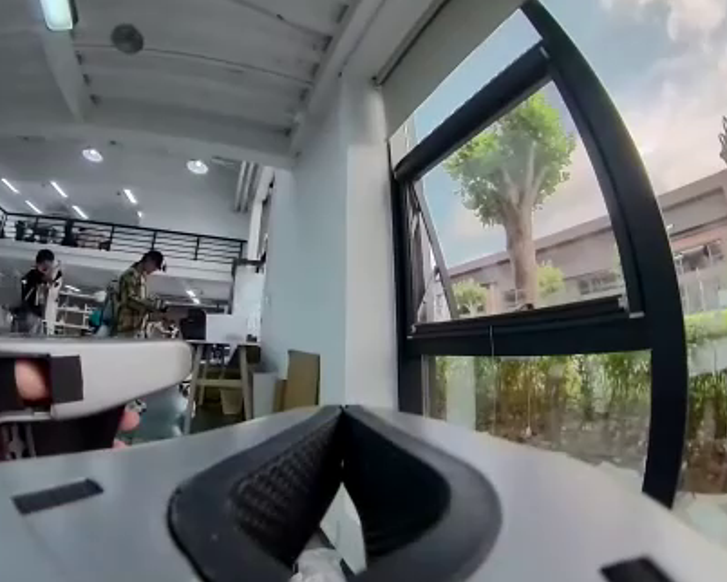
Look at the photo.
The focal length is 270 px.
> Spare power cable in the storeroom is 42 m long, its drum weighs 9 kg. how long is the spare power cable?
The spare power cable is 42 m long.
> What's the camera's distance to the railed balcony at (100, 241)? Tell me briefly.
It's roughly 4.72 metres from the lens.
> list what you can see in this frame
Black gripper fingers, a black-framed window, a tree and hedge outside, people standing in the background, a table, a railing and ceiling lights.
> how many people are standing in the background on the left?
two people
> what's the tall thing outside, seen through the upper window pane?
a leafy tree
